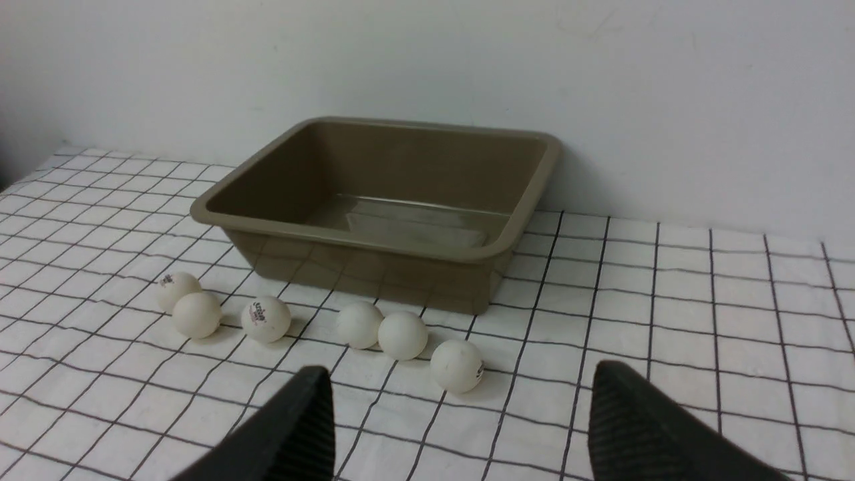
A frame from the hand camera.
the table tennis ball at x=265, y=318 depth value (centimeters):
45.0
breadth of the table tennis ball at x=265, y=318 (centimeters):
3.5
